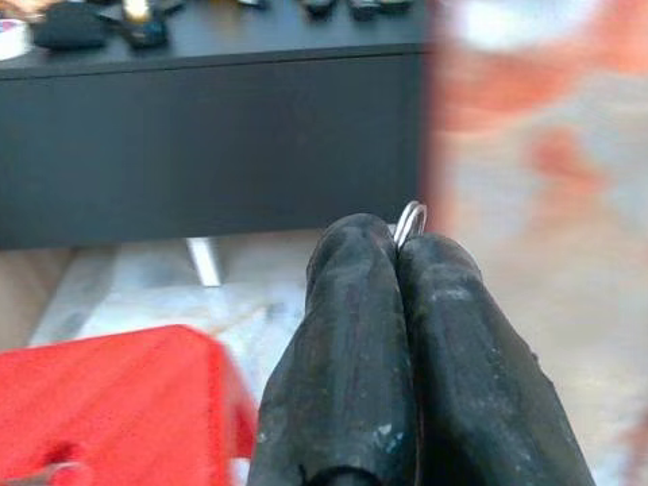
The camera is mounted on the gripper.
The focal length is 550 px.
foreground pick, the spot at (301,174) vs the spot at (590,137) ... The spot at (590,137).
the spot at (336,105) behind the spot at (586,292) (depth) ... 62.4 cm.
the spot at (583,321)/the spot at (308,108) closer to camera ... The spot at (583,321).
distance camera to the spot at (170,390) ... 50.4 cm.
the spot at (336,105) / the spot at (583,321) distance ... 67.2 cm.
